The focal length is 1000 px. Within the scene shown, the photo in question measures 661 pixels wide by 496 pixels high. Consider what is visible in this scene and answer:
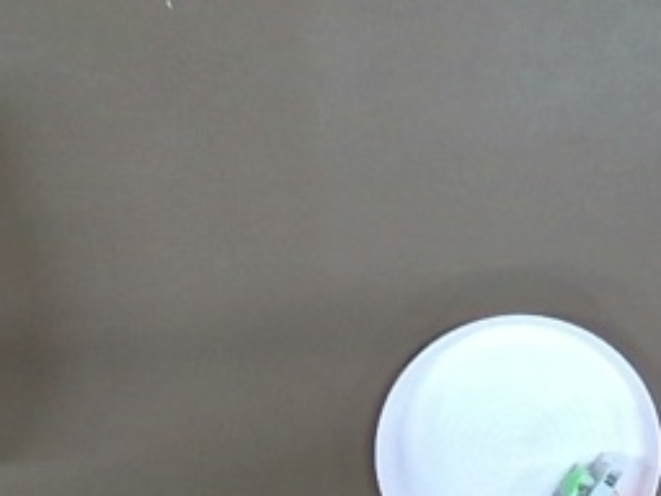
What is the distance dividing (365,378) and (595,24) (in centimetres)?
26.5

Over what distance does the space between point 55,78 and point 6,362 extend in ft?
0.616

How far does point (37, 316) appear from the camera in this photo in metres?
0.678

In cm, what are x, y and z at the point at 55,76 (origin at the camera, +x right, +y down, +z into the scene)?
(-17.0, -10.5, 66.1)

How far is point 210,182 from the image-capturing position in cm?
65.4

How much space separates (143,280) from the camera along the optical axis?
0.666 metres

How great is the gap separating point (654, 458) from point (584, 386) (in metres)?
0.065

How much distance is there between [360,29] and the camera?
632mm

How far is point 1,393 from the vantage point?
2.251 feet

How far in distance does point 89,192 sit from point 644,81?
357 millimetres

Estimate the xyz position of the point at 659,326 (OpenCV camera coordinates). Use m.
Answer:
(0.211, 0.050, 0.622)

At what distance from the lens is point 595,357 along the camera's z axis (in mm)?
618

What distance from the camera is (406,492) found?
2.113 feet

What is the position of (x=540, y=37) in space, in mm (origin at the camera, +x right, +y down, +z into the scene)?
(130, -128, 617)

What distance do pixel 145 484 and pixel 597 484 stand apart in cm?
30.1

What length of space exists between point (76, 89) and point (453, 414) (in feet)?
1.033

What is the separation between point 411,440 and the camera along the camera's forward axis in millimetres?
644

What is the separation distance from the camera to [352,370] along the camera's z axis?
0.652 m
